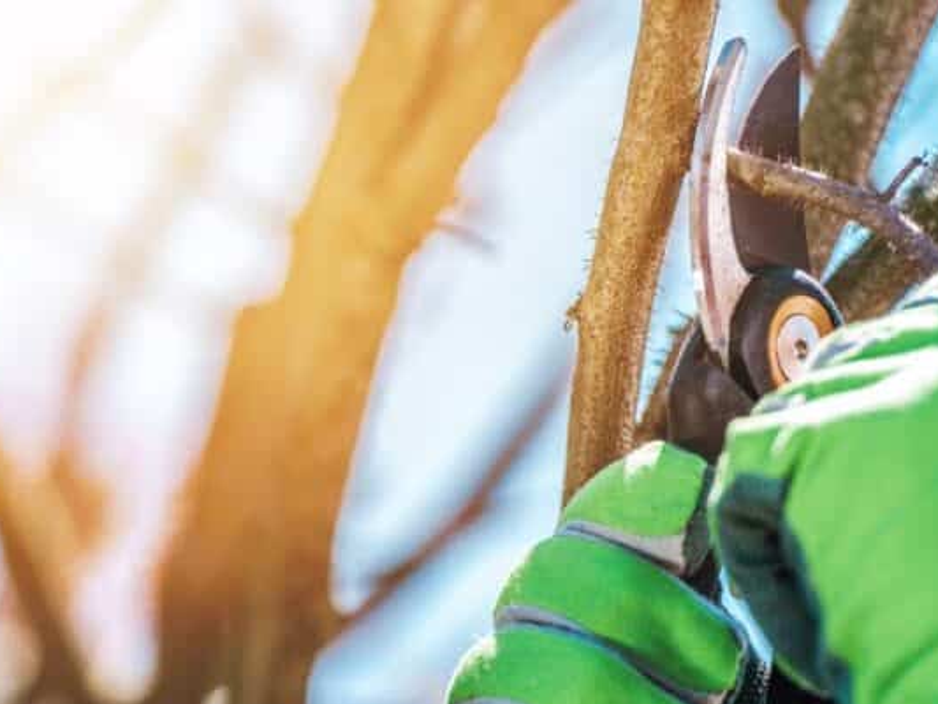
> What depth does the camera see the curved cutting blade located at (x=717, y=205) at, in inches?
Around 25.0 in
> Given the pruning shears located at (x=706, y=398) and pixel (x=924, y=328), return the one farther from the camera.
The pruning shears located at (x=706, y=398)
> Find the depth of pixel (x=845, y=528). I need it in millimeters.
Around 539 mm
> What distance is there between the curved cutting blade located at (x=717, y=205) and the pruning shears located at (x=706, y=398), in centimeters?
Around 4.8 cm
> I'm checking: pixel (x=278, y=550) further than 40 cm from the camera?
Yes
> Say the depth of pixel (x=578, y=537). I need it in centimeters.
Around 63.5 cm
